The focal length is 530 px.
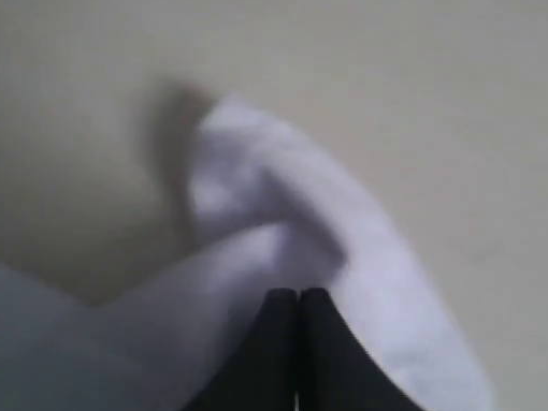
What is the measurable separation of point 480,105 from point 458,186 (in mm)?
34

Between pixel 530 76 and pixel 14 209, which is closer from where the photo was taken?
pixel 14 209

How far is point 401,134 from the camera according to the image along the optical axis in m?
0.173

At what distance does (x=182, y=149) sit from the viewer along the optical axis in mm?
164

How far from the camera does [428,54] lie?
0.612ft

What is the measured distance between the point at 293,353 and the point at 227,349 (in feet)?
0.173

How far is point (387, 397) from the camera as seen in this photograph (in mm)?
76

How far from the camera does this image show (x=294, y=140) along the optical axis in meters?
0.166

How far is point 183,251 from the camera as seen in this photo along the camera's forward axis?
0.502ft

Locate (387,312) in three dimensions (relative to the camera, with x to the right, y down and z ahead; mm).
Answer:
(32, 31, 152)

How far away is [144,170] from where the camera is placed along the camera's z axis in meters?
0.160

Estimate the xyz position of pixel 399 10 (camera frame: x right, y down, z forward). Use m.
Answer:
(0.046, -0.073, 0.193)

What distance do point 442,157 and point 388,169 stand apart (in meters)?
0.019

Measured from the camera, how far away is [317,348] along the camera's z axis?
0.090m

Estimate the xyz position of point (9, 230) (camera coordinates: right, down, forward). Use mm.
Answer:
(-72, 7, 150)

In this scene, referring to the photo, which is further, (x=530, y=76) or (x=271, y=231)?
(x=530, y=76)

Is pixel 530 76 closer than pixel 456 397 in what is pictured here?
No

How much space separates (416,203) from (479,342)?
0.145 ft

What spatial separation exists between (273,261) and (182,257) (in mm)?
26

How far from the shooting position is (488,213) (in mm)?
166

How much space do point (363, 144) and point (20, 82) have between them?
109 millimetres
